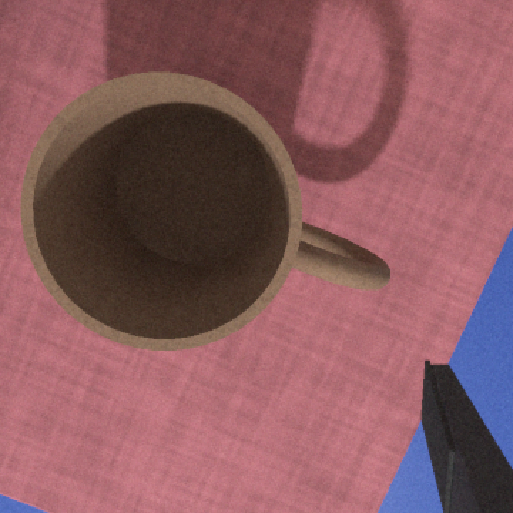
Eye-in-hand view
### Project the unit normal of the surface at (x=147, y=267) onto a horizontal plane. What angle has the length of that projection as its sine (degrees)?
85°.

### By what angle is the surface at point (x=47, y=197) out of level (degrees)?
85°.

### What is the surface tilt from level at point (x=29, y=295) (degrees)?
0°.

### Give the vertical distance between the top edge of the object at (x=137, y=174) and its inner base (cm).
9.5 cm.

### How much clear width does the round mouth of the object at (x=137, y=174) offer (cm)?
8.3 cm.

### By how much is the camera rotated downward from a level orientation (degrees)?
80°.

